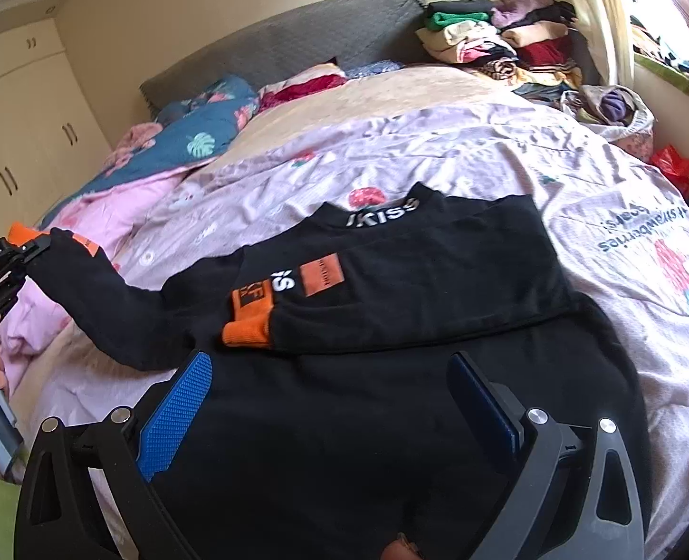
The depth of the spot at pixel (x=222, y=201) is 21.1 inches.
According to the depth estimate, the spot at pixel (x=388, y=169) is 17.9 inches from the camera.
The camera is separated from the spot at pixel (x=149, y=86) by 58.8 inches.
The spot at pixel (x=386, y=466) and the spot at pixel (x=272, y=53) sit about 83.2 inches from each other.
